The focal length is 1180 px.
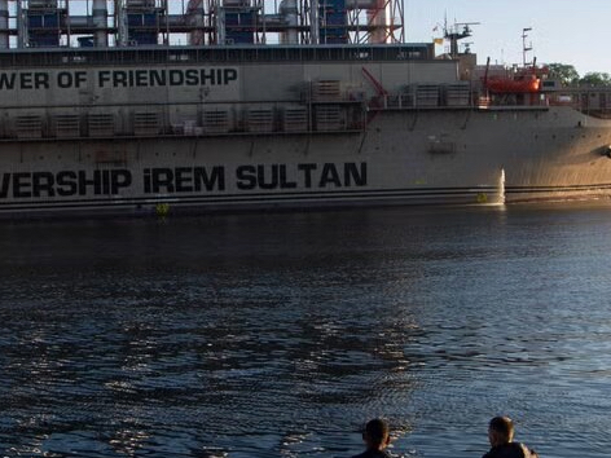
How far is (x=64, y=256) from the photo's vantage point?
4057cm

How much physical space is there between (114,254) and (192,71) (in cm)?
2477

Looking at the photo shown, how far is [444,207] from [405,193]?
7.42 feet

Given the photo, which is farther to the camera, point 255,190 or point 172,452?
point 255,190

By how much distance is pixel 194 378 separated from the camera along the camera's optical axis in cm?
1754

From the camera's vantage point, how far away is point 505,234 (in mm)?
46384

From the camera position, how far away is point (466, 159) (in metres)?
65.6

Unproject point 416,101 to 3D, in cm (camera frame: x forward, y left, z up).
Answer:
(6486, -588, 682)

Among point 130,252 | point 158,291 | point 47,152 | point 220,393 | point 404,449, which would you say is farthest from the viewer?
point 47,152

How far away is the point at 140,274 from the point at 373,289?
7.79 m

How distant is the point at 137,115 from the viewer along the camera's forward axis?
206 feet

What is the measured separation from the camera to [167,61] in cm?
6446

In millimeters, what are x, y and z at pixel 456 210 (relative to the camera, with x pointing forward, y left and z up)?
(65071, -8086, 981)

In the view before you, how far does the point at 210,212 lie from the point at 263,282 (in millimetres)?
34902

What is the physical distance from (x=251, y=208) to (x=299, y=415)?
167ft

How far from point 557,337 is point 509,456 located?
12.2m

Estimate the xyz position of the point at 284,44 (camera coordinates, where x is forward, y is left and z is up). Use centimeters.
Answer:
(6724, 125, 1033)

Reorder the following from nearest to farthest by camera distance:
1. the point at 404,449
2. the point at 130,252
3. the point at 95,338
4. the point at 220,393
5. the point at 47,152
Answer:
the point at 404,449, the point at 220,393, the point at 95,338, the point at 130,252, the point at 47,152

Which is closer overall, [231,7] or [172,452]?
[172,452]

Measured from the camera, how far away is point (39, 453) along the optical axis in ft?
42.8

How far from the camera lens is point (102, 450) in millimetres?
13124

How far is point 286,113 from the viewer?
210 ft

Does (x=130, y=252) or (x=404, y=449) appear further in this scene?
(x=130, y=252)
